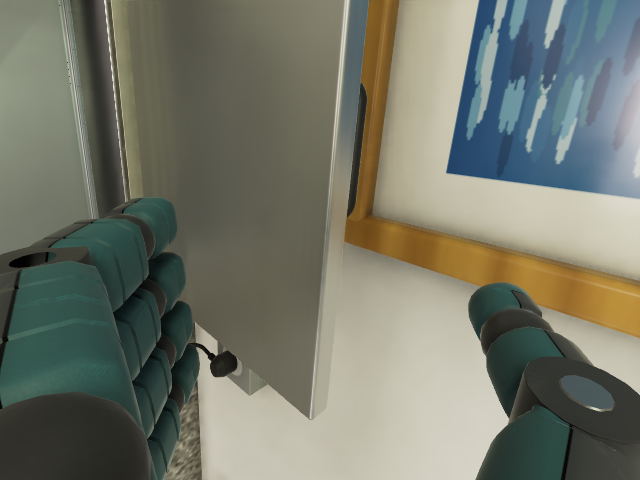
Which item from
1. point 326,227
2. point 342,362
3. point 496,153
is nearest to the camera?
point 326,227

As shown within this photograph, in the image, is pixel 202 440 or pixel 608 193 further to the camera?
pixel 202 440

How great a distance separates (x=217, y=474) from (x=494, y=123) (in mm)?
833

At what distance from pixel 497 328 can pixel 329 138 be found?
11.8cm

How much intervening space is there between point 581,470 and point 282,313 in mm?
173

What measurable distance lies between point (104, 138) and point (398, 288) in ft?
1.168

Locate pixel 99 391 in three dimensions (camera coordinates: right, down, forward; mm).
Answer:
(-35, 24, 52)

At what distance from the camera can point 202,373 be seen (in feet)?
2.192

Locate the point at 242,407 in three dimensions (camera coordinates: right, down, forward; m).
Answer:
(-0.138, 0.297, 0.586)

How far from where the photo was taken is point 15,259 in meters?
0.094

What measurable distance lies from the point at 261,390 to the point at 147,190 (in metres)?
0.360

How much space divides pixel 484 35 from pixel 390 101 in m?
0.081

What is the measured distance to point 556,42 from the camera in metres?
0.208

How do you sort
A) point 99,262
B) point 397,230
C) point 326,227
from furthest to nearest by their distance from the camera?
point 397,230
point 326,227
point 99,262

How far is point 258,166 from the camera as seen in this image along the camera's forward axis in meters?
0.215

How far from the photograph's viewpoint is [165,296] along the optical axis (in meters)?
0.146

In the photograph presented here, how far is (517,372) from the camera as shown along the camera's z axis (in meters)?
0.113

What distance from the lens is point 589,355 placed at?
0.237m

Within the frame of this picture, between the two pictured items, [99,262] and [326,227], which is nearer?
[99,262]

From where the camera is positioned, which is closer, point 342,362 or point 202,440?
point 342,362

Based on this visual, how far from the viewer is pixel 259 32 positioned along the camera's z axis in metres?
0.192

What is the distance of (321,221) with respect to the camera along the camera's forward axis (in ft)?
0.607

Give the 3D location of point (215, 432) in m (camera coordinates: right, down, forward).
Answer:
(-0.215, 0.397, 0.680)
